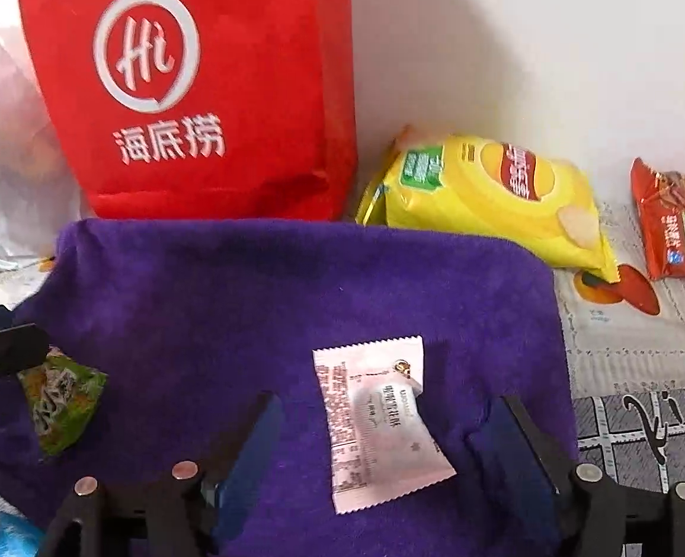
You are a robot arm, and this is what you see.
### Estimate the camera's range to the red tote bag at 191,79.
6.9 in from the camera.

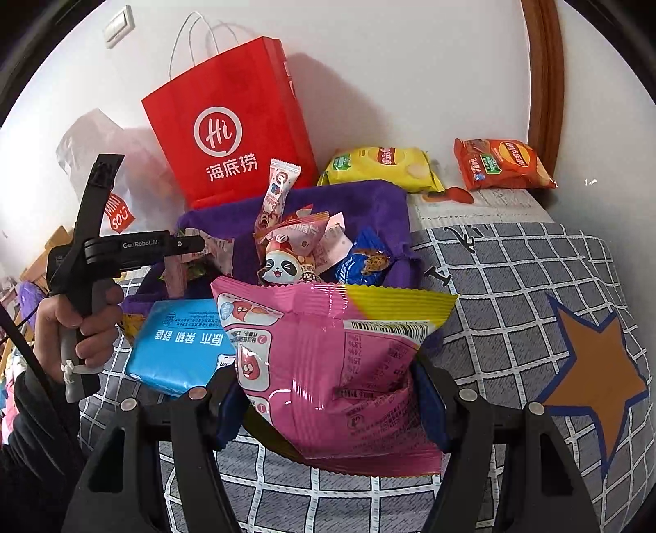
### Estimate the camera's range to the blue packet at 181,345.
6.6 in from the camera.

